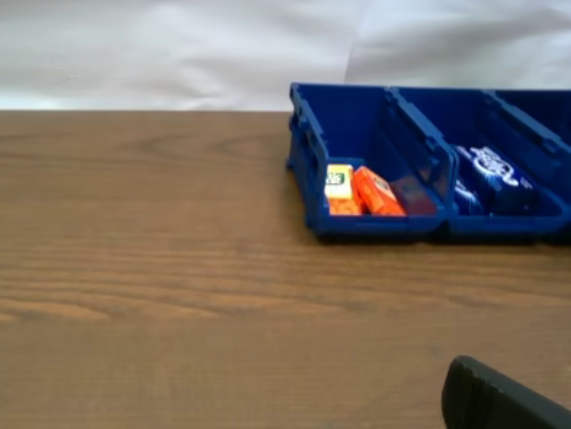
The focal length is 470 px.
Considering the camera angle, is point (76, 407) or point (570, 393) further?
point (570, 393)

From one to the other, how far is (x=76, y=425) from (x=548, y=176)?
0.395m

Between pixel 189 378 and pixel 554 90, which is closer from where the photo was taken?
pixel 189 378

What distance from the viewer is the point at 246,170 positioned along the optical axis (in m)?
0.487

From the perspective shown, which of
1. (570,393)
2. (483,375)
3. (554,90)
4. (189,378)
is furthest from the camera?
(554,90)

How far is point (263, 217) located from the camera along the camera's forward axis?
1.388ft

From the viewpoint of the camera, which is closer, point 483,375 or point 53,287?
point 483,375

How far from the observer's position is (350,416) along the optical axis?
274 mm

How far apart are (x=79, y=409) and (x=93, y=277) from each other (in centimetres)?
10.9

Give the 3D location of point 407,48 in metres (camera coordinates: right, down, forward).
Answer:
(0.146, -0.203, 0.605)

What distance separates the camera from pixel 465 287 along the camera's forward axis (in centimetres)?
38.0

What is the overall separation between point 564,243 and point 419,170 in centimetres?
14.3

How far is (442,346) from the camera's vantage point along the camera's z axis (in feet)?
1.075

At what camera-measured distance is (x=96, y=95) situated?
0.565 metres

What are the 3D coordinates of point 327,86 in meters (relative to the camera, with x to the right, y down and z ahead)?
(0.040, -0.127, 0.478)

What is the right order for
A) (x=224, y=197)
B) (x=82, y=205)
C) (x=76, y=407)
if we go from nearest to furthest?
(x=76, y=407) < (x=82, y=205) < (x=224, y=197)

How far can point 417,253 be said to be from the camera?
15.99 inches

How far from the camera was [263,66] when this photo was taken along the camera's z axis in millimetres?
583

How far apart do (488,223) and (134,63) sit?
1.376 feet

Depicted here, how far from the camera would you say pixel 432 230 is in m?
0.400

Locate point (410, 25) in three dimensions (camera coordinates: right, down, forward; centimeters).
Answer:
(14.5, -22.5, 58.8)

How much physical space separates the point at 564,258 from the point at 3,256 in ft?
1.485

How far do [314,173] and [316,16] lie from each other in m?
0.259
